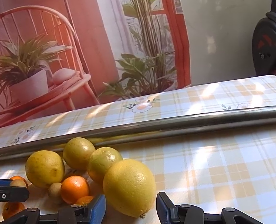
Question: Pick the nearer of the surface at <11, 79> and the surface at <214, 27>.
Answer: the surface at <11, 79>

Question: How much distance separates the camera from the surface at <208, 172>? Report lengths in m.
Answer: 0.228 meters

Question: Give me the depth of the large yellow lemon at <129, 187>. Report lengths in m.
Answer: 0.182 meters

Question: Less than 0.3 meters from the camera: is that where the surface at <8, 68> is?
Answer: no

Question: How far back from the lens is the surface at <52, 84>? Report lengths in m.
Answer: 0.678 meters

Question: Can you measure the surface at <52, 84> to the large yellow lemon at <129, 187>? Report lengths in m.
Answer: 0.604 meters

